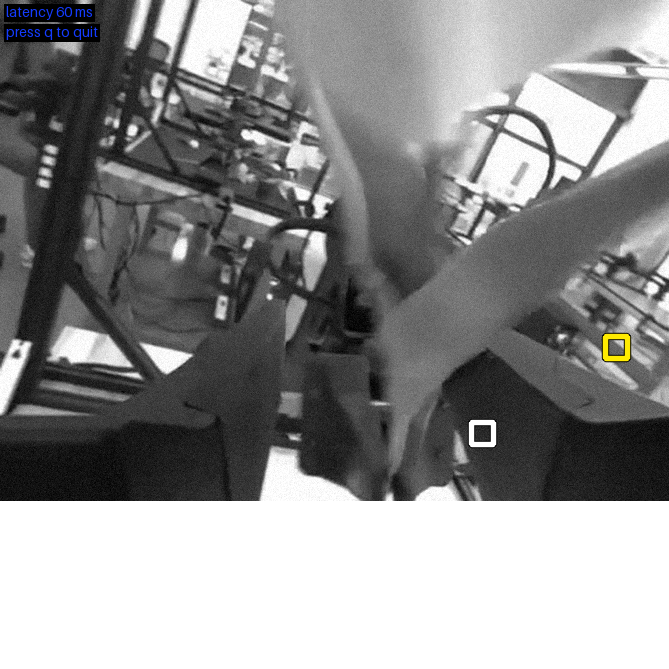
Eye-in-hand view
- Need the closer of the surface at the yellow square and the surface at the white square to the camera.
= surface at the white square
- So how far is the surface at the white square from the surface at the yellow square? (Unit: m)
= 3.73
